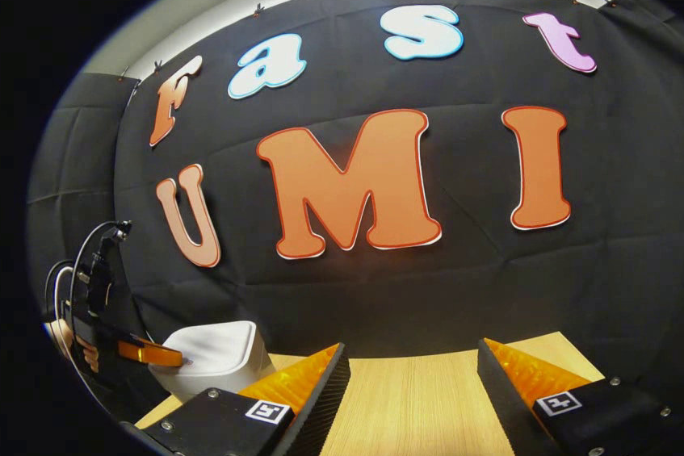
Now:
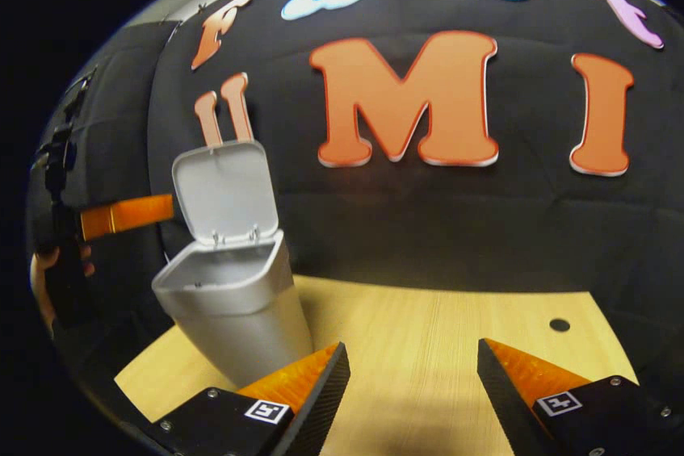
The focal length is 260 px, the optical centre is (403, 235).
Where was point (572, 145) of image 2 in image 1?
[512, 207]
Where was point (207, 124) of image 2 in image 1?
[169, 211]
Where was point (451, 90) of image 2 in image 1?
[390, 176]
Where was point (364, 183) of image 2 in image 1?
[324, 272]
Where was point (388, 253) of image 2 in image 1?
[357, 330]
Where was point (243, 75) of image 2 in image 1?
[197, 166]
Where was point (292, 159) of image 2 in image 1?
[254, 250]
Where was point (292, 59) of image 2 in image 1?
[241, 148]
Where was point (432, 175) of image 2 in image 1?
[385, 258]
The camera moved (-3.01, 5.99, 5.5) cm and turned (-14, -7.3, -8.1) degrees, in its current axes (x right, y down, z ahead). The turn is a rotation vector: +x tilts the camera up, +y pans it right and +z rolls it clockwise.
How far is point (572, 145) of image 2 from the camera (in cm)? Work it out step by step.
Match in image 1: (512, 207)
Lens distortion: too large to triangulate
Depth by eye ≈ 45.9 cm
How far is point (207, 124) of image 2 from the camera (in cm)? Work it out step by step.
Match in image 1: (169, 211)
Lens distortion: too large to triangulate
Depth by eye ≈ 55.0 cm
